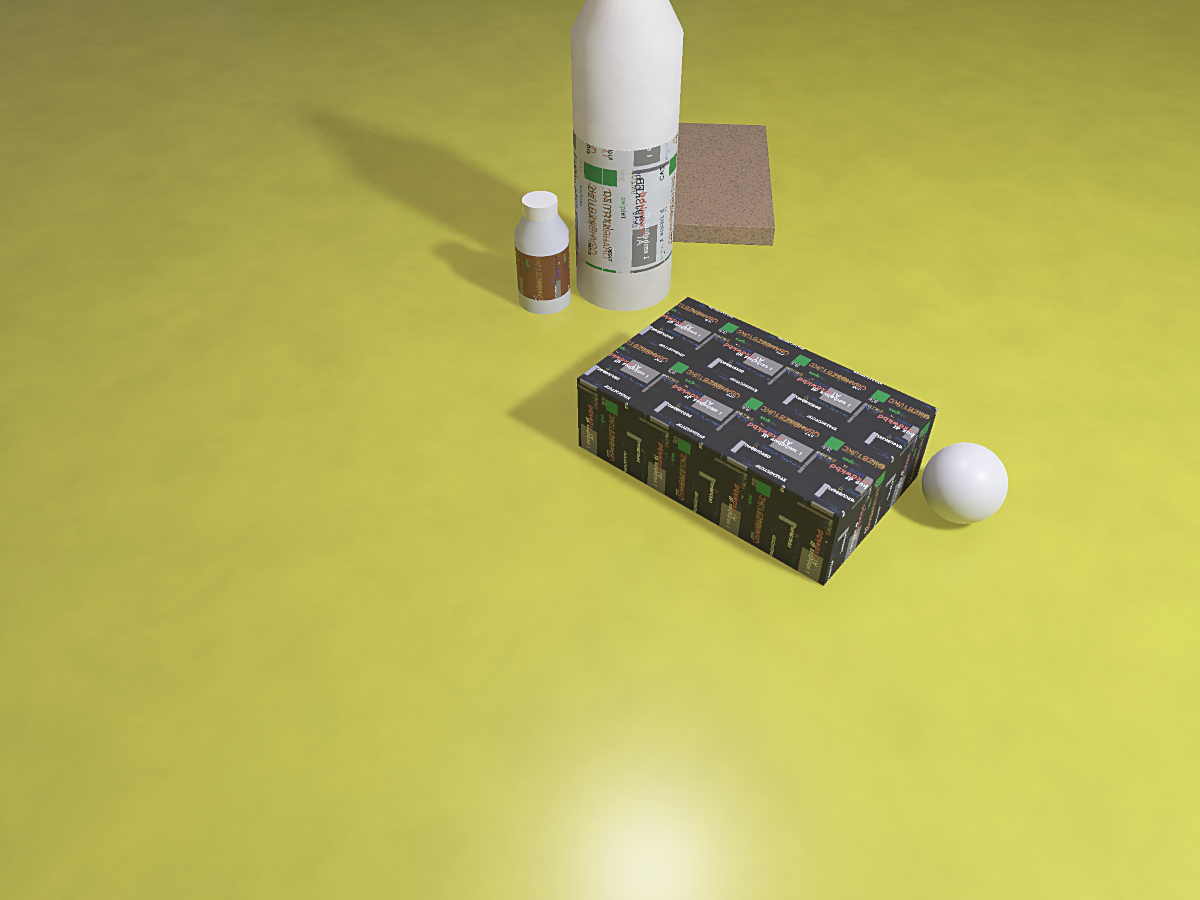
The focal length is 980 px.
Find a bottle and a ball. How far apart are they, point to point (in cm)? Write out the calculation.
Bottle: pixel (542, 255), depth ~ 84.8 cm
Ball: pixel (964, 483), depth ~ 66.2 cm
Gap in the image plane ~ 35.1 cm
Depth gap = 84.8 - 66.2 = 18.6 cm
Distance = sqrt(gap in the image plane**2 + depth gap**2) = sqrt(35.1**2 + 18.6**2) = 39.7 cm
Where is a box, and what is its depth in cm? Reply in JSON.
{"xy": [723, 185], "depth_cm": 102.2}
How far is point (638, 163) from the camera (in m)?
0.80
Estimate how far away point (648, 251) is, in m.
0.86
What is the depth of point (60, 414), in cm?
79.1
